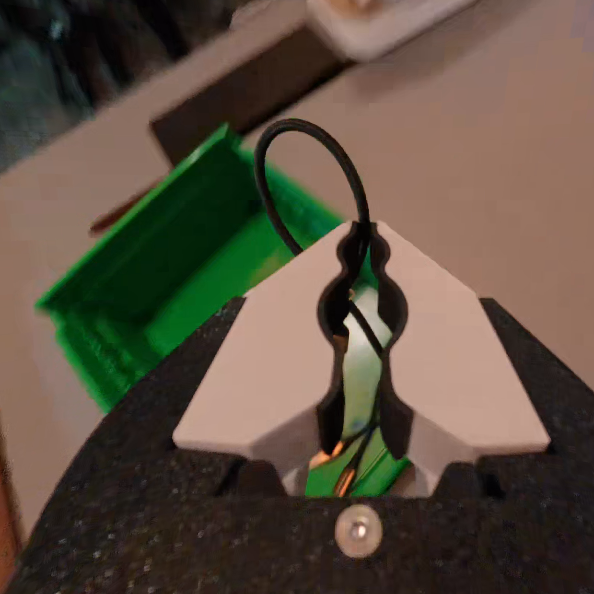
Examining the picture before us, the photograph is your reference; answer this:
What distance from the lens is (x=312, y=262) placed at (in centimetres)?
10.9

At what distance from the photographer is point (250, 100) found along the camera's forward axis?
1.597 ft

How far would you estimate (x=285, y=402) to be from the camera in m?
0.074

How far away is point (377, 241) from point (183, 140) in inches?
17.77

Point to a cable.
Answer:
(343,157)

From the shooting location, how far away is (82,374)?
320mm

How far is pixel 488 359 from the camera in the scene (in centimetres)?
7.5

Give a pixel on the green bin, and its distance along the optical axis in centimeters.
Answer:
[180,254], 40.9 centimeters

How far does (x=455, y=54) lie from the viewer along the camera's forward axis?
0.412 metres

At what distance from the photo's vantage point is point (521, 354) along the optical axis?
0.075 meters

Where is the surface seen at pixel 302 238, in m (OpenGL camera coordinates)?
(0.011, 0.062, -0.406)

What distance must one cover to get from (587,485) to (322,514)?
0.132 ft

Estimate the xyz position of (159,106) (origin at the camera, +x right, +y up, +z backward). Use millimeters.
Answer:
(-174, 254, -530)

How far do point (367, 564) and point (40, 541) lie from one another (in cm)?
4.4

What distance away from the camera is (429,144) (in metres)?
0.392

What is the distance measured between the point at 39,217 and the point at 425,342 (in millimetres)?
574
